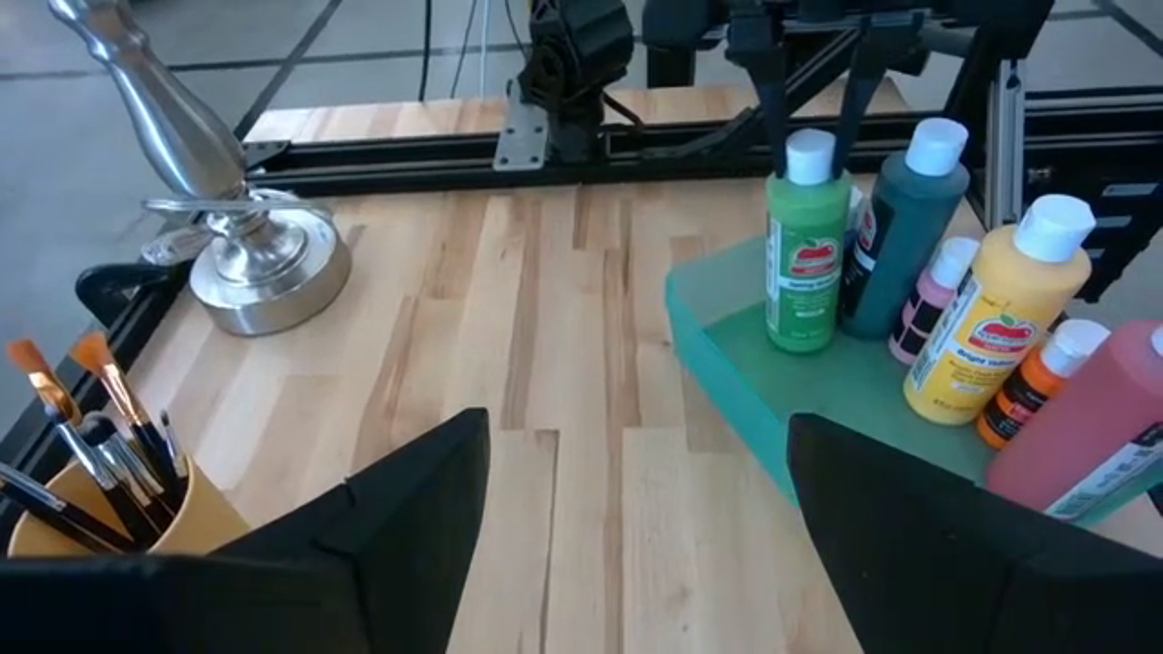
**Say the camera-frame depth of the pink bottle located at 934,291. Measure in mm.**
Relative to the camera, the pink bottle located at 934,291 sits at a depth of 370 mm.

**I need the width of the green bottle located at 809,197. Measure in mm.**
The physical width of the green bottle located at 809,197 comes out to 43 mm.

